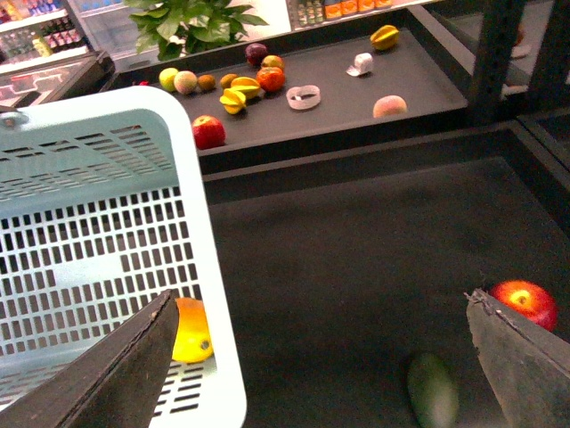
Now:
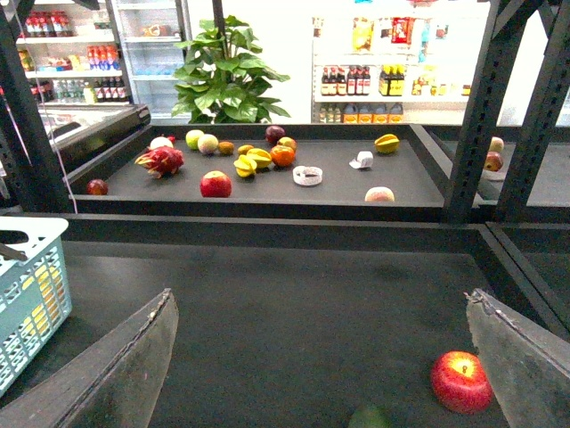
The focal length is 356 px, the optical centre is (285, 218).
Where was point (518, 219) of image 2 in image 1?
[555, 105]
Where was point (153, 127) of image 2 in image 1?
[121, 74]
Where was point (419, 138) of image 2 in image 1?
[422, 23]
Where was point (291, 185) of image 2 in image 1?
[288, 112]
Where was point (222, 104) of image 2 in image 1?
[188, 27]
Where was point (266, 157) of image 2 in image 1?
[254, 85]
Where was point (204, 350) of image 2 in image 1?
[241, 322]
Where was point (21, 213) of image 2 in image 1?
hidden
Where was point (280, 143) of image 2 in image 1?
[264, 64]
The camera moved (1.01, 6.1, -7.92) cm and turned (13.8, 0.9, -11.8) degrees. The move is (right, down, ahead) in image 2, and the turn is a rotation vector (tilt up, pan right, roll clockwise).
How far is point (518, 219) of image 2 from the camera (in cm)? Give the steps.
In image 1: (555, 105)
Lens distortion: small
Without the rotation = (555, 105) rotated by (-13.8, -0.9, 11.8) degrees = (547, 248)
Shift in x = 547 - 518 = 29 px
Pixels from centre = 547 - 285 = 262 px
Depth = (focal length * move right - pixels from centre * move ahead) / shift = (356 * 1.01 - 262 * (-7.92)) / 29 = (359.56 - (-2075.04)) / 29 = 2434.6 / 29 = 84.0 cm
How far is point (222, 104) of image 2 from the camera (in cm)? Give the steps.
In image 1: (188, 27)
Lens distortion: small
Without the rotation = (188, 27) rotated by (-13.8, -0.9, 11.8) degrees = (221, 111)
Shift in y = 111 - 104 = 7 px, too small to triangulate
Depth: about 226.7 cm
